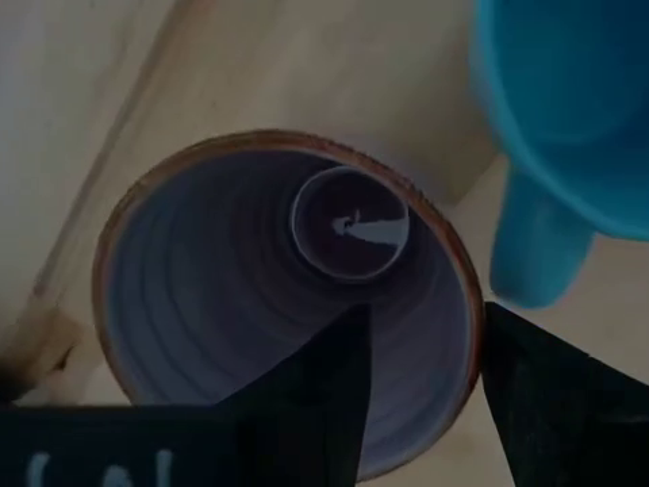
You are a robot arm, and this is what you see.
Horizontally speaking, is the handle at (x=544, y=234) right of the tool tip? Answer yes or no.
Yes.
